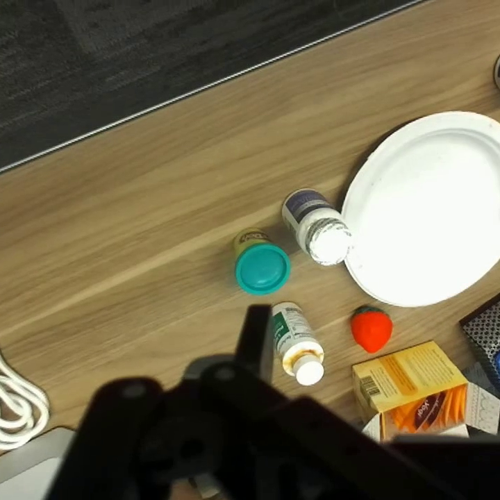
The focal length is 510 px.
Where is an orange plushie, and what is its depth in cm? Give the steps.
Position in the image: (371, 328)
Opposite edges: (353, 313), (387, 341)
Span in the image = √((387 − 353)² + (341 − 313)²) = 44 px
Actual span ≈ 4.8 cm
Depth = focal length × actual span ÷ span in the image = 510 × 4.8 ÷ 44 = 55.6 cm
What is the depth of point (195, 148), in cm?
44.7
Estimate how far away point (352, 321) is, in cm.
57.1
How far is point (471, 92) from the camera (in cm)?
50.2
